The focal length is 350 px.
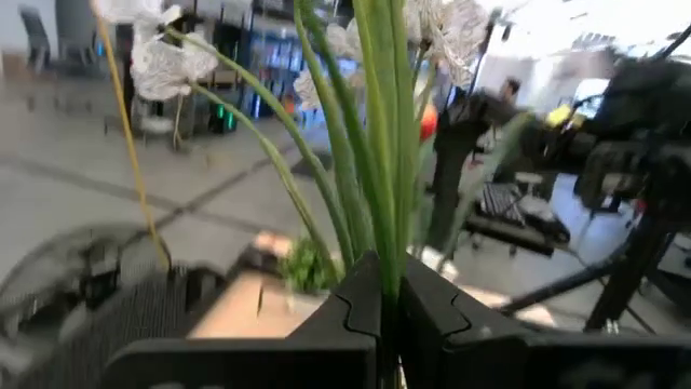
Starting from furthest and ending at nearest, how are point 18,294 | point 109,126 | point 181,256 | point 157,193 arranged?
point 109,126
point 157,193
point 181,256
point 18,294

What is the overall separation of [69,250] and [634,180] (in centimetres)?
150.5

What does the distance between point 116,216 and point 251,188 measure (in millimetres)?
1218

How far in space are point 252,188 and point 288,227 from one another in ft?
2.548

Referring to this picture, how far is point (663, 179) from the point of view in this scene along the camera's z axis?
0.884 feet

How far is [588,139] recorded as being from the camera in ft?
1.245

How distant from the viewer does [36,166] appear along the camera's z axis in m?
2.796

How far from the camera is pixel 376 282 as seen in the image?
81 millimetres

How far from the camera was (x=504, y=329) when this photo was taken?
58 mm

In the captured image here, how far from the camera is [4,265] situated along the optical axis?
175.1 centimetres

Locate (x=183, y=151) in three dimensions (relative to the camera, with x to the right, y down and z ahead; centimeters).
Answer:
(-184.5, -51.5, 388.4)

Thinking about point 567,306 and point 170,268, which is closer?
point 170,268

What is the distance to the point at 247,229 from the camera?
2684mm

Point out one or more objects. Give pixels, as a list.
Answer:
- pale white-lavender spray (163, 58)

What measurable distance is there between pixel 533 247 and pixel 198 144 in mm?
4059

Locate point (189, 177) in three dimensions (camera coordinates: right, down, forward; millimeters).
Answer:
(-1510, -193, 3312)

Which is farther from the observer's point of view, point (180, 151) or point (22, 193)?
point (180, 151)

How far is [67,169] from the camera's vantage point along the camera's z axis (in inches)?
113.52
